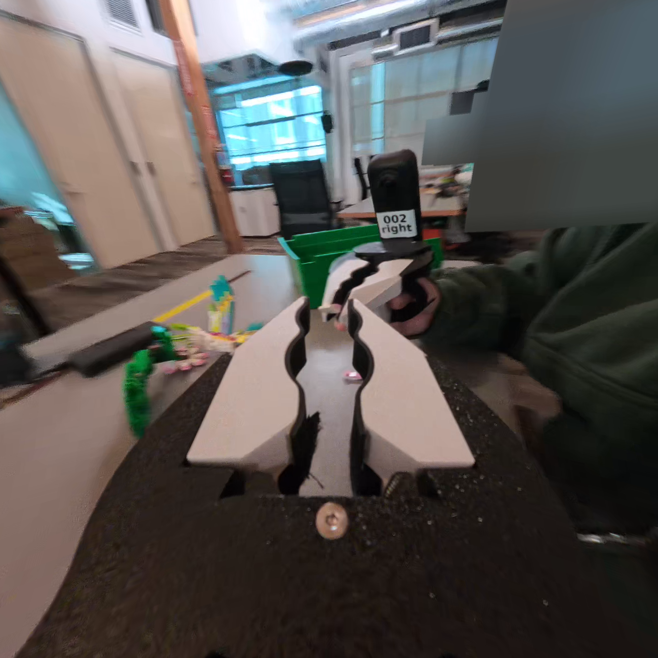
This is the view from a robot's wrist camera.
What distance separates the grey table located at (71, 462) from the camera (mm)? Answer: About 272 mm from the camera.
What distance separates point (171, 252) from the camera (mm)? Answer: About 4273 mm from the camera.
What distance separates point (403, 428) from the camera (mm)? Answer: About 70 mm from the camera.
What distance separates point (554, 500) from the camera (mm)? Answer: About 57 mm from the camera.
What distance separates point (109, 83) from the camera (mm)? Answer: About 3366 mm from the camera.
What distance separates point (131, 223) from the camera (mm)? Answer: About 3840 mm from the camera.
